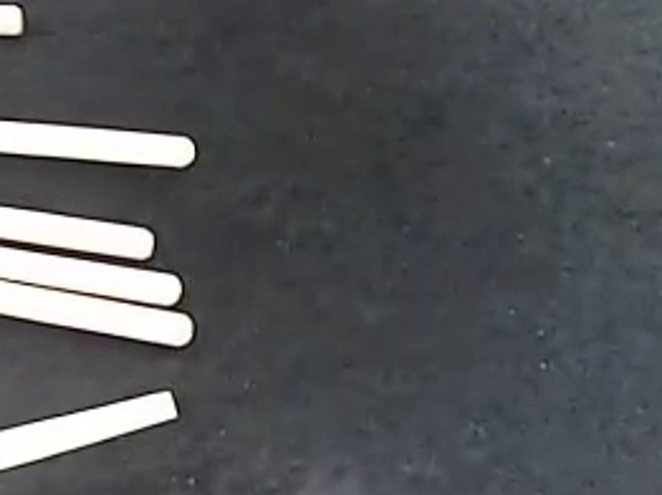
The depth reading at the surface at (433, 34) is 24.7 centimetres.
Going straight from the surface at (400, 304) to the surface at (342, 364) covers 1.7 centimetres.
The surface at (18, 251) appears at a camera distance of 22.2 centimetres.
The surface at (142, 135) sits 23.4 centimetres from the camera.
